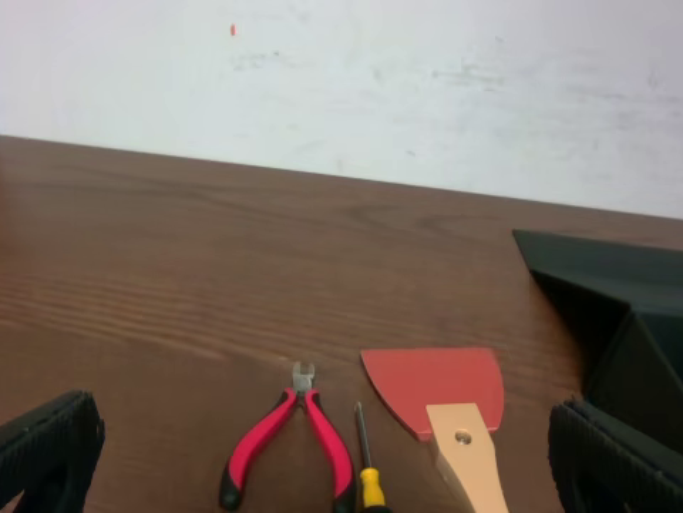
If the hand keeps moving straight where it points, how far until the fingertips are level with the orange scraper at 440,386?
about 168mm

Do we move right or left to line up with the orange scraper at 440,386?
right

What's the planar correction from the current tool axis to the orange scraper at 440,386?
75mm to the right and 140mm down

